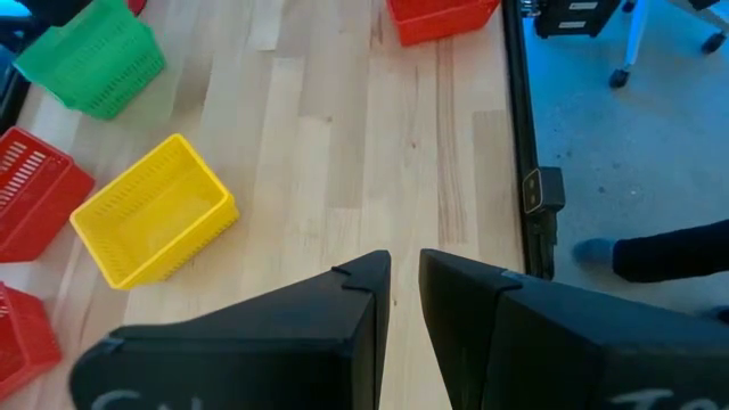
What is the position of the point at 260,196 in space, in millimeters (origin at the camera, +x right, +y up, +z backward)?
(-141, 16, -483)

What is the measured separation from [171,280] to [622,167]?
1.486m

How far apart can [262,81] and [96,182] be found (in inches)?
10.69

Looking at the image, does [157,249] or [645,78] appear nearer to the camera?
[157,249]

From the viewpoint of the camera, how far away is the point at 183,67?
56.0 centimetres

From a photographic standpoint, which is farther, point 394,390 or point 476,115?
point 476,115

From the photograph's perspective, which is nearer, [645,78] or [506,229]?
[506,229]

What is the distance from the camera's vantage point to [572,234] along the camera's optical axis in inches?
49.96

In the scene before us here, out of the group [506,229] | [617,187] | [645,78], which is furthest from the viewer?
[645,78]

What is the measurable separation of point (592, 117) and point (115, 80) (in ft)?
5.012

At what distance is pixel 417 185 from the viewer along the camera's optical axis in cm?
47.2

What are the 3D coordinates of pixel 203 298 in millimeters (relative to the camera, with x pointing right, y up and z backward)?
(-200, -110, -447)

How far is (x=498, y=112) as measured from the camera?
498 millimetres

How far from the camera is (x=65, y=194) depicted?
0.466 metres

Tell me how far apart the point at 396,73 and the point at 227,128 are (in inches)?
9.98

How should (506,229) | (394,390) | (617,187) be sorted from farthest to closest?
(617,187)
(506,229)
(394,390)

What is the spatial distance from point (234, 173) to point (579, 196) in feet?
4.073

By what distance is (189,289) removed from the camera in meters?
0.452

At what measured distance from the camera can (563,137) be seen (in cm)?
139.3

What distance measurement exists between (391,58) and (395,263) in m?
0.299

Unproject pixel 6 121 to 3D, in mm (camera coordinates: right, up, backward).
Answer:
(-541, 131, -547)

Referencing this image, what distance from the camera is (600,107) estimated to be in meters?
1.424

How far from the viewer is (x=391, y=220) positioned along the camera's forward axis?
460 millimetres
